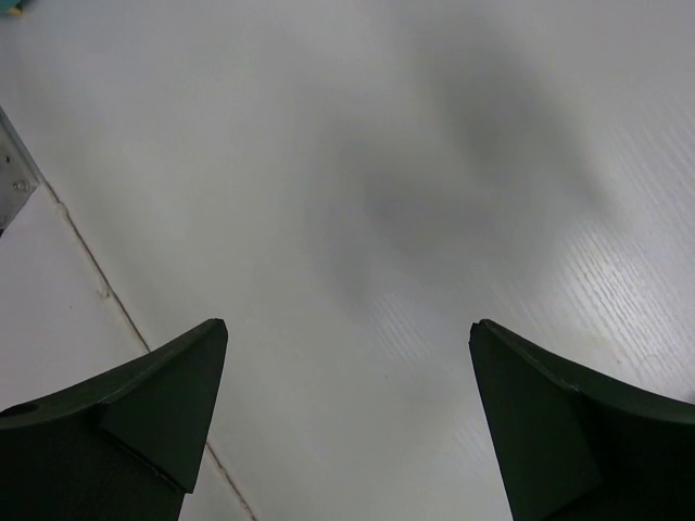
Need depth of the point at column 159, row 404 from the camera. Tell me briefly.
Close to 9.7 centimeters.
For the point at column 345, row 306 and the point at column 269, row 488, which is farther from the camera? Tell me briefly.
The farther one is the point at column 269, row 488.
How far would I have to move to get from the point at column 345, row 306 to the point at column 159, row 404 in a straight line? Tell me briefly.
Somewhere around 21.7 centimeters.
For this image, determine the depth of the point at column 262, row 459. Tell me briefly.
Roughly 37.1 centimeters from the viewpoint.
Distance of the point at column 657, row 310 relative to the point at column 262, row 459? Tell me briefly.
Straight line: 31.9 centimeters.
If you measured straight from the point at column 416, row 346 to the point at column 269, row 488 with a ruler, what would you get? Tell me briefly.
Looks like 20.0 centimeters.
